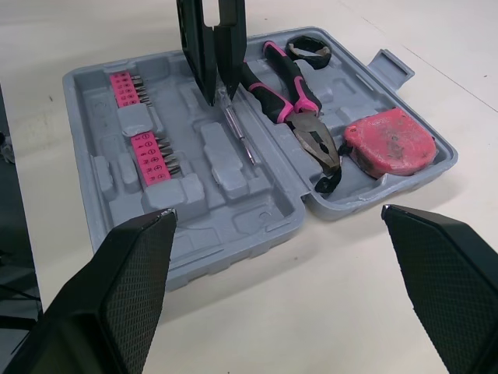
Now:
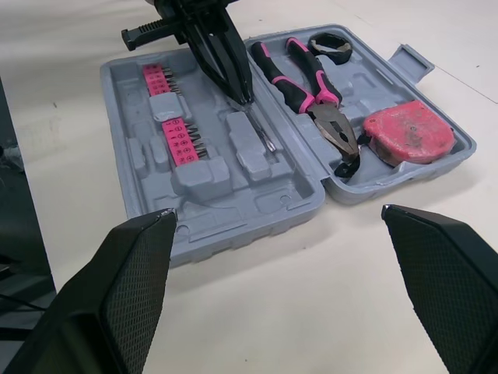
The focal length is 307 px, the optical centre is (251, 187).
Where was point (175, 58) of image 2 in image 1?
[145, 65]
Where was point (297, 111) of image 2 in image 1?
[275, 121]
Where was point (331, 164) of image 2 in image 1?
[311, 178]
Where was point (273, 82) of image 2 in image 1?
[249, 89]
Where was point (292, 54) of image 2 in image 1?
[269, 59]
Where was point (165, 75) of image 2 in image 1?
[134, 84]
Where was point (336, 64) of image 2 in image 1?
[315, 69]
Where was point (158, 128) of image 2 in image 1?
[127, 144]
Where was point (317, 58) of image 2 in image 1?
[295, 62]
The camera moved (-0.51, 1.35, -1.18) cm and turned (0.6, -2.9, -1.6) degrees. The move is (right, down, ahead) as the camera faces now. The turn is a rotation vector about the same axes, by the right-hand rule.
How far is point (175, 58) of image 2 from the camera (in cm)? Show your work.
Same point in image 1: (145, 65)
Lens distortion: small
With the camera's turn undone = (145, 65) rotated by (-0.6, 2.9, 1.6) degrees = (166, 68)
Shift in y = 68 − 58 = 10 px
Pixels from centre = 68 − 187 = -119 px
Depth = (focal length × move down − pixels from centre × move ahead) ÷ shift = (307 × 1.35 − (-119) × (-1.18)) ÷ 10 = (414.45 − 140.42) ÷ 10 = 274.03 ÷ 10 = 27.4 cm
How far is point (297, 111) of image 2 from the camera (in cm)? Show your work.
Same point in image 1: (275, 121)
Lens distortion: small
With the camera's turn undone = (275, 121) rotated by (-0.6, 2.9, 1.6) degrees = (292, 125)
Shift in y = 125 − 111 = 14 px
Pixels from centre = 125 − 187 = -62 px
Depth = (focal length × move down − pixels from centre × move ahead) ÷ shift = (307 × 1.35 − (-62) × (-1.18)) ÷ 14 = (414.45 − 73.16) ÷ 14 = 341.29 ÷ 14 = 24.4 cm
